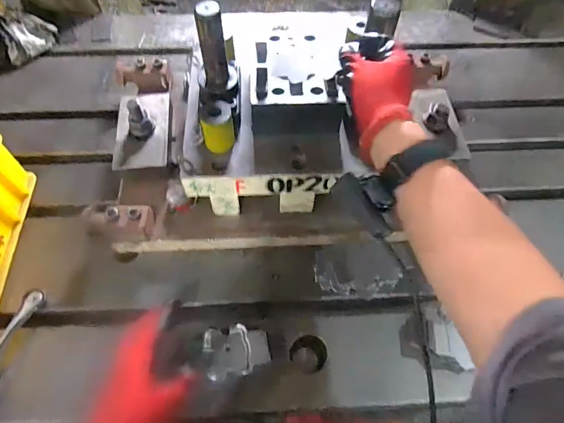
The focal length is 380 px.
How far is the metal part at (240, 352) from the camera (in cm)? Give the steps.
Edge pixels: (203, 357), (268, 344)
Actual size ≈ 8.5 cm
Size in pixels = √((268 - 203)² + (357 - 344)²) = 66 px
Depth = focal length · actual size / size in pixels = 380 · 8.5 / 66 = 48.9 cm
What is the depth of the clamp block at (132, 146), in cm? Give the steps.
Edge pixels: (141, 95), (141, 168)
Actual size ≈ 11.1 cm
Size in pixels = 168 - 95 = 73 px
Depth = focal length · actual size / size in pixels = 380 · 11.1 / 73 = 57.8 cm
